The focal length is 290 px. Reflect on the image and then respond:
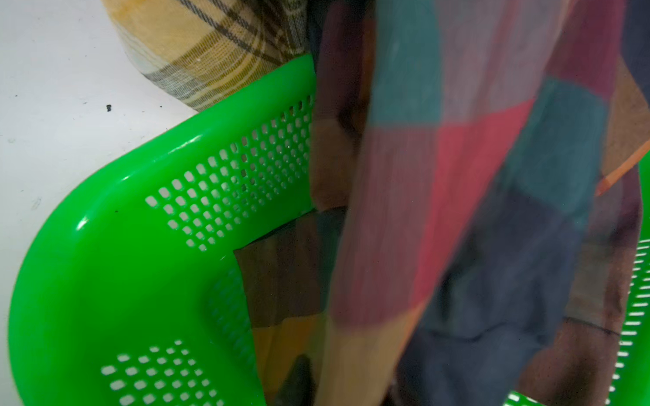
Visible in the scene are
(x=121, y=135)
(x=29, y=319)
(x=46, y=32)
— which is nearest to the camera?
(x=29, y=319)

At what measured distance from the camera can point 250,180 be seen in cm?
20.1

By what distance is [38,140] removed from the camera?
252 millimetres

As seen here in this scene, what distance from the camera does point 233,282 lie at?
0.223 meters

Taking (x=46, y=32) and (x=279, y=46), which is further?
(x=46, y=32)

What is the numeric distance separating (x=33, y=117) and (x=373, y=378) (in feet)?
1.087

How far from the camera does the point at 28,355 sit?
0.117 m

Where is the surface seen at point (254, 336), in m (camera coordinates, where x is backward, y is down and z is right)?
(-0.202, 0.084, -0.046)

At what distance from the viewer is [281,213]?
238mm

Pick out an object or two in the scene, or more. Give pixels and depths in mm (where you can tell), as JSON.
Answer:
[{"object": "green basket", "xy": [92, 262], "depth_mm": 141}, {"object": "check shirt", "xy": [477, 172]}]

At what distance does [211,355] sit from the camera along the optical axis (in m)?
0.193

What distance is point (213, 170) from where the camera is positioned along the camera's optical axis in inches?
6.96

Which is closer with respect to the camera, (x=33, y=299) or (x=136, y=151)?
(x=33, y=299)

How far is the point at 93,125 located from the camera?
262mm

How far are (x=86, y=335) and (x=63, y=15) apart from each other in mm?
320

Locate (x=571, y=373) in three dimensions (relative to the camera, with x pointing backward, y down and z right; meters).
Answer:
(-0.146, 0.085, 0.131)

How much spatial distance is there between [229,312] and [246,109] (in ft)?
0.435

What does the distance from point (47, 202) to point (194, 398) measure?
18.3 cm
